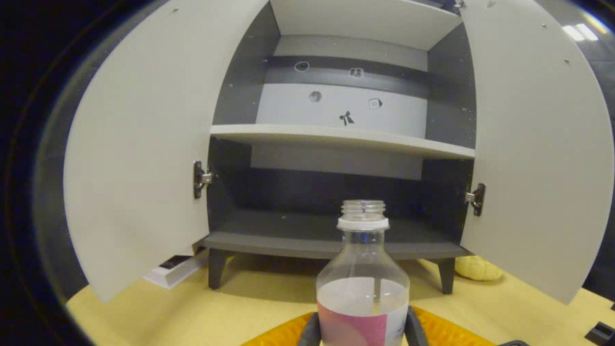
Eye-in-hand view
1. Need depth of the surface at (344, 61) from the camera. I need it in centimeters.
About 58.3 cm
2. Next: the surface at (237, 175) or the surface at (254, 127), which is closer to the camera?
The surface at (254, 127)
3. How far away does the surface at (327, 287) sit from the point where this was shot? I need it in centimeters.
About 9.7 cm
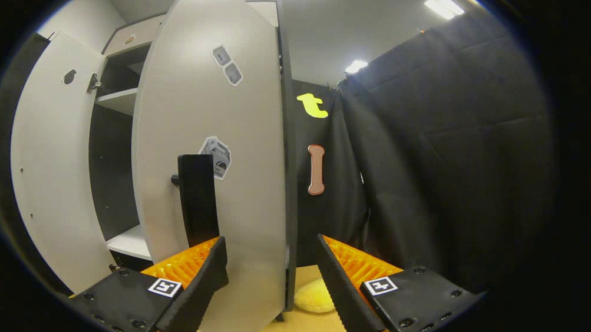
4. Need depth of the surface at (207, 69) from the camera. I need it in centimeters.
About 25.9 cm
5. Next: the surface at (234, 138) or the surface at (378, 154), which is closer to the camera?
The surface at (234, 138)
6. How far away does the surface at (299, 68) sit from the point where this was shot? I need it in centimeters.
About 135.0 cm
